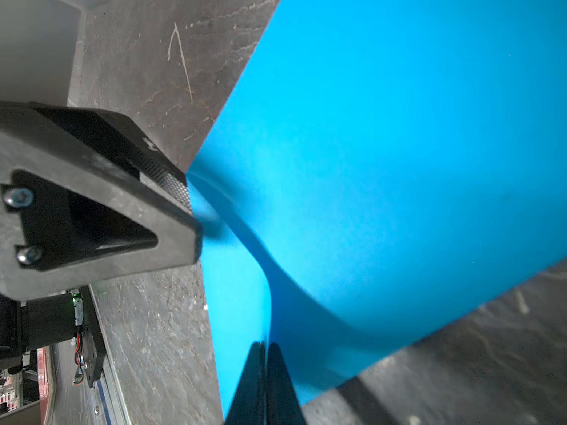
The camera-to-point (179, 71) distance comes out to 0.175m.
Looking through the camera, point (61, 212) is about 0.091m away.
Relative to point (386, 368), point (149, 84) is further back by 0.125m.
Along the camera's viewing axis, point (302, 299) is 0.099m out.
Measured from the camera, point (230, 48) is 0.137m away.
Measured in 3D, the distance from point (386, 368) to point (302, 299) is 0.035m.
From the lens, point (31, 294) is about 0.087m away.
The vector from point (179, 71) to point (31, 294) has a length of 0.156m.
